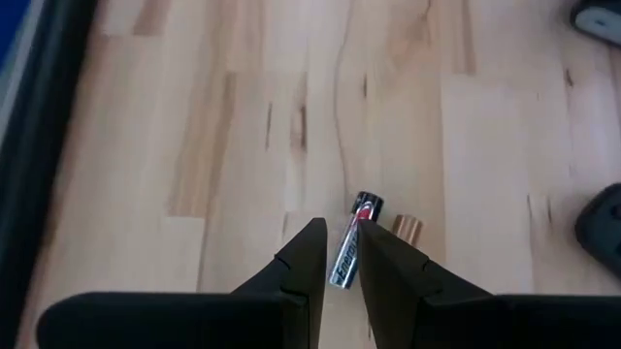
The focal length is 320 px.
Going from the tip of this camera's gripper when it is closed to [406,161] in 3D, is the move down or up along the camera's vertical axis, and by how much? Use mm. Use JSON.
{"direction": "up", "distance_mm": 28}

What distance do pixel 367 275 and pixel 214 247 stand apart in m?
0.109

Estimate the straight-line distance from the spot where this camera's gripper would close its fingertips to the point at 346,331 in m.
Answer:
0.077

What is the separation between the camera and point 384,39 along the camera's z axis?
194 mm

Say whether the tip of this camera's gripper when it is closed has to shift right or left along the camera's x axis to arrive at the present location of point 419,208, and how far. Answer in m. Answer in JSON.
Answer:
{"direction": "right", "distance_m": 0.047}

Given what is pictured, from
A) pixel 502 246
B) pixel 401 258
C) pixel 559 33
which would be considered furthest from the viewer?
pixel 559 33

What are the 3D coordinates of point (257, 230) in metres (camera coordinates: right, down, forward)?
(-0.031, 0.029, 0.173)

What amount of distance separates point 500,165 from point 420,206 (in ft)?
0.165

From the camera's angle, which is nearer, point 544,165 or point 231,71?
point 544,165

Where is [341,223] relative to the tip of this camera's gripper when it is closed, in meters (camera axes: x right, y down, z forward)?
(0.005, 0.006, 0.061)

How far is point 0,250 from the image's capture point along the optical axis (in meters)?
0.166

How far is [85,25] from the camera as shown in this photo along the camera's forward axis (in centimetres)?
20.7

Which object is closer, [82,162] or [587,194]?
[587,194]

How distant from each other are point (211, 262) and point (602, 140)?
22.5 centimetres

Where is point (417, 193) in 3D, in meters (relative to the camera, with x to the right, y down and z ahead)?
(0.057, 0.009, 0.172)

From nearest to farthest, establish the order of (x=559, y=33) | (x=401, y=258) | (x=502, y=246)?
(x=401, y=258) → (x=502, y=246) → (x=559, y=33)

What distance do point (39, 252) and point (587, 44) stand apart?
0.342 meters

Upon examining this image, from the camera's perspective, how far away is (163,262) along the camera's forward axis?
172 mm

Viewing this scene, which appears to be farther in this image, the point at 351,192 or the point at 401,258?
the point at 351,192

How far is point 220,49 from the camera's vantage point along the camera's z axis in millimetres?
199

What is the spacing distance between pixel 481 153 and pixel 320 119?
0.093 m

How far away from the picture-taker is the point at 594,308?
0.035m

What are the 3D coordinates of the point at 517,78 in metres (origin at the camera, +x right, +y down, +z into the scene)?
(0.120, -0.059, 0.183)

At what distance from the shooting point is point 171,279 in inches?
6.69

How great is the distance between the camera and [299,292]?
59 mm

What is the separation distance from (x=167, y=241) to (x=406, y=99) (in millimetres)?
159

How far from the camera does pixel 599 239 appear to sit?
5.72 inches
